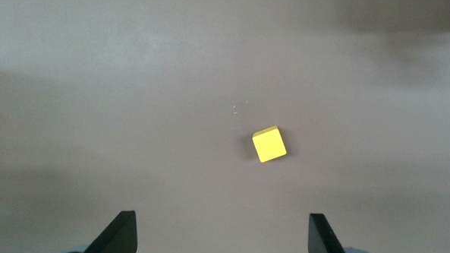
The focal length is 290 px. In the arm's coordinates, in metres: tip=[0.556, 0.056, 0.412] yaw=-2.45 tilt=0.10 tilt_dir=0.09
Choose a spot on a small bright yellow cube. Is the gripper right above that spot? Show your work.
Small bright yellow cube: at (267, 140)
Where the gripper would land: (255, 131)
Error right in the image: about 0.025 m
Error up in the image: about -0.013 m
Image right, in the arm's axes = (cos(yaw), sin(yaw)) = (cos(-2.45), sin(-2.45)) = (-0.770, -0.638)
Image up, in the arm's axes = (-sin(yaw), cos(yaw)) = (0.638, -0.770)
Move = error right * image right + error up * image up = 0.025 * (-0.770, -0.638) + (-0.013) * (0.638, -0.770) = (-0.028, -0.006) m
Goal = tip + move = (0.556, 0.056) + (-0.028, -0.006) = (0.528, 0.050) m
Length of the move = sqrt((-0.028)^2 + (-0.006)^2) = 0.029 m
Lined up (within 0.02 m)? 0.029 >= 0.02, so no
